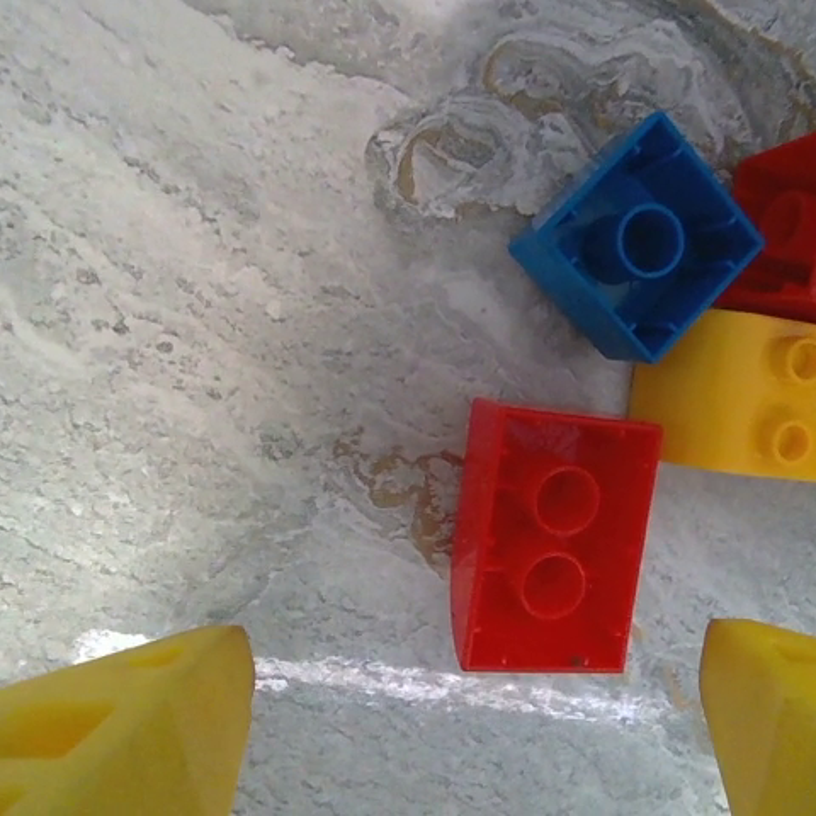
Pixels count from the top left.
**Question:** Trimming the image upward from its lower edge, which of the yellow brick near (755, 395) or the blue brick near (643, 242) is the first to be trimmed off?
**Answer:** the yellow brick

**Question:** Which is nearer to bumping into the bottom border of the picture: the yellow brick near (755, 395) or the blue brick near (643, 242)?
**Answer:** the yellow brick

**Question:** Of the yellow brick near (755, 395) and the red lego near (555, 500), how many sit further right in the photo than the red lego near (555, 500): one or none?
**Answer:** one

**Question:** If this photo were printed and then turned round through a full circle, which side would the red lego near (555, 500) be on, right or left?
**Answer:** right

